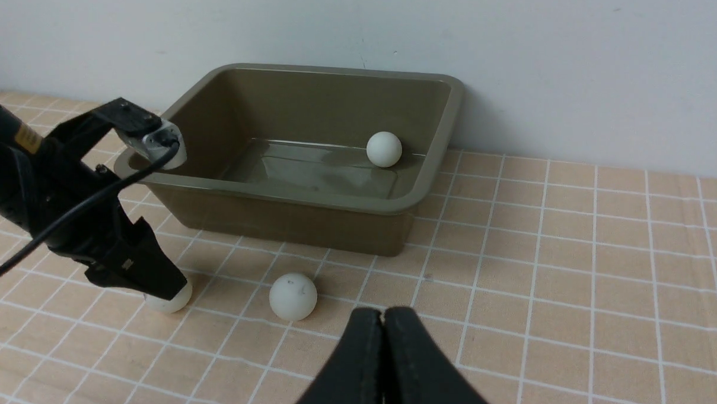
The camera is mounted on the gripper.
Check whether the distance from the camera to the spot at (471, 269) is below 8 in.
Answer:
nope
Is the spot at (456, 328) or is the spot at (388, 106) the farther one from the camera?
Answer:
the spot at (388, 106)
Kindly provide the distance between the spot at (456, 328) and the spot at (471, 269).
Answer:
2.6 in
